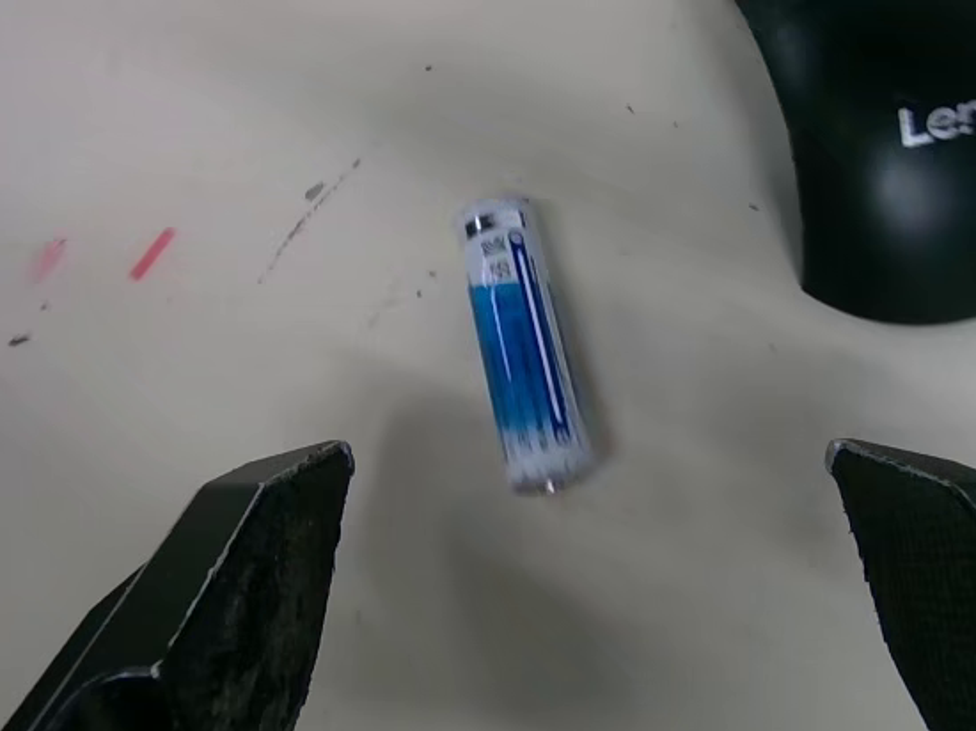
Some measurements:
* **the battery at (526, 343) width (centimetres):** 1.4
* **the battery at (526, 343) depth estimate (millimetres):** 117
